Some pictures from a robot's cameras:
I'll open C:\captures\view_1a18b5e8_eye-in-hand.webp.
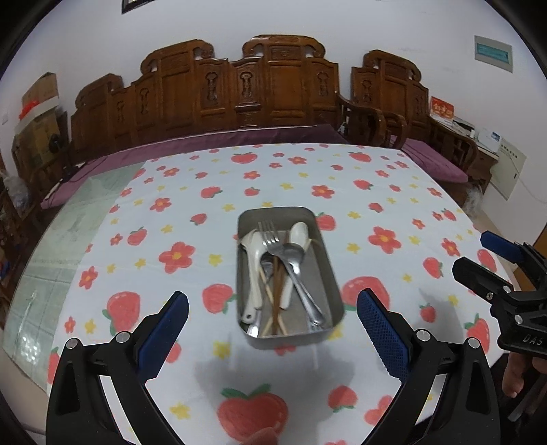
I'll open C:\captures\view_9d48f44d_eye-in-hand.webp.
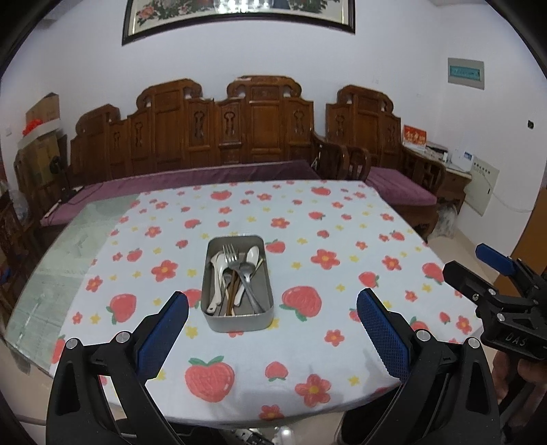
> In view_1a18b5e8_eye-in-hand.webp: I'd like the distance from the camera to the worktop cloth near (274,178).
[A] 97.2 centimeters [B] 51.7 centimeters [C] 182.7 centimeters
[B]
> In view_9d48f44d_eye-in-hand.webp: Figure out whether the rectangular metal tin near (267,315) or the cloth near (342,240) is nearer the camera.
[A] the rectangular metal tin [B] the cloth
[A]
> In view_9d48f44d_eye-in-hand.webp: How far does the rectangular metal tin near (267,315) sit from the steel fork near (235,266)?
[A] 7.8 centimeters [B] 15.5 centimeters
[B]
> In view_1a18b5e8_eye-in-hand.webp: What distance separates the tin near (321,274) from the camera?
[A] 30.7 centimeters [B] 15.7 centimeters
[A]
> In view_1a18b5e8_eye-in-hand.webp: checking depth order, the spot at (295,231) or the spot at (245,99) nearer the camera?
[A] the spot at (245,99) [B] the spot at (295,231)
[B]
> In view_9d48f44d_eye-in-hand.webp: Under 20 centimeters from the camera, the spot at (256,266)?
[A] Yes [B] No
[B]
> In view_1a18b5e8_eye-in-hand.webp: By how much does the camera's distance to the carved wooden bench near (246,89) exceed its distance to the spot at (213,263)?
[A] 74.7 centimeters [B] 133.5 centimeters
[A]
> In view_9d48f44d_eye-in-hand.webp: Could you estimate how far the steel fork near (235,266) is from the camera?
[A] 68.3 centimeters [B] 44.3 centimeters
[B]
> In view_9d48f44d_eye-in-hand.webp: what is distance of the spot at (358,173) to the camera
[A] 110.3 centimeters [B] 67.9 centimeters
[A]
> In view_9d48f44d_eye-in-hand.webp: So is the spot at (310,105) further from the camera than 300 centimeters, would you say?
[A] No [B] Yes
[A]
